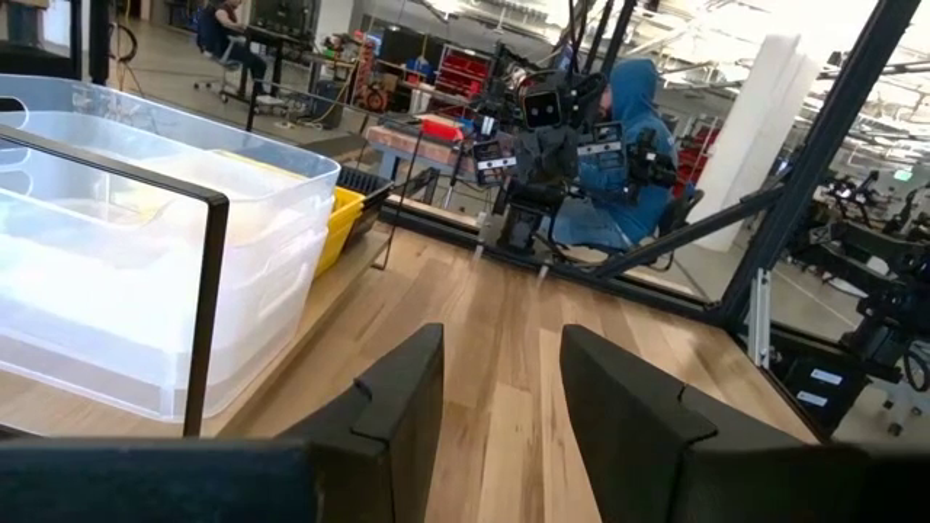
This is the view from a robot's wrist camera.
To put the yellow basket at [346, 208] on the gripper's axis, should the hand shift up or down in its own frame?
Down
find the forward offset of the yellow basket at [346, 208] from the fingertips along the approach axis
303 millimeters
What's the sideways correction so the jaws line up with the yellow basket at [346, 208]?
Left: 117 millimeters
